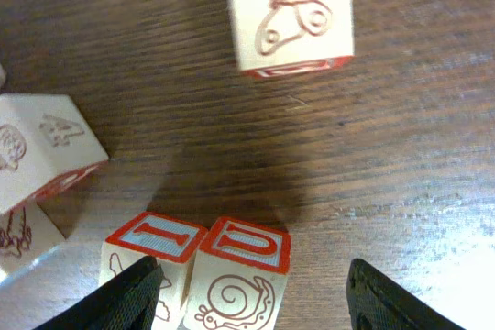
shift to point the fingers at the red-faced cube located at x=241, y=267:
left by 0.003 m / up by 0.004 m
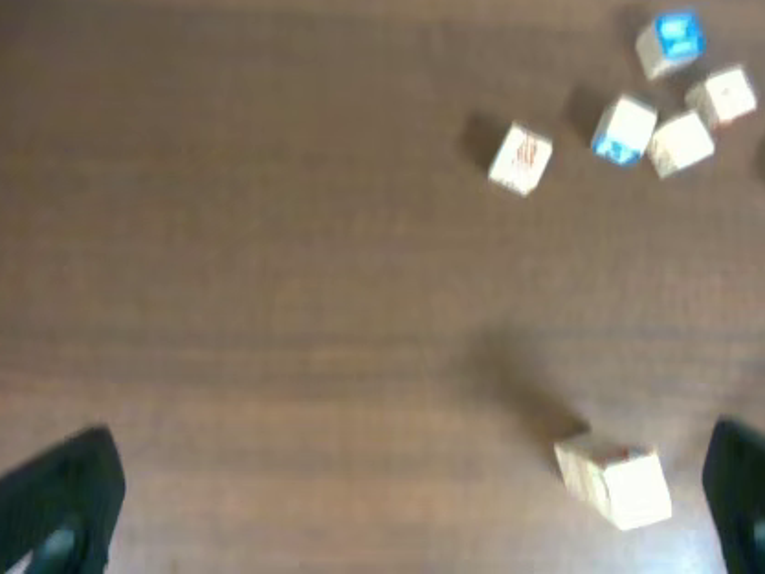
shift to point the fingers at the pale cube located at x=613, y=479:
right by 0.103 m / down by 0.175 m
